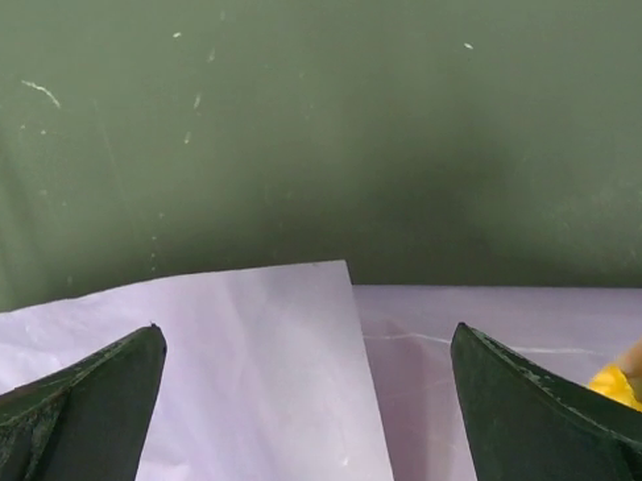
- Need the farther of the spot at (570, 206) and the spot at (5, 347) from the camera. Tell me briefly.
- the spot at (5, 347)
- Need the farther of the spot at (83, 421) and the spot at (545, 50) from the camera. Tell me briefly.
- the spot at (545, 50)
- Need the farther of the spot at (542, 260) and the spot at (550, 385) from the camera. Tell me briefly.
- the spot at (542, 260)
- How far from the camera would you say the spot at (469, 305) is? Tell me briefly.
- Somewhere near 230 mm.
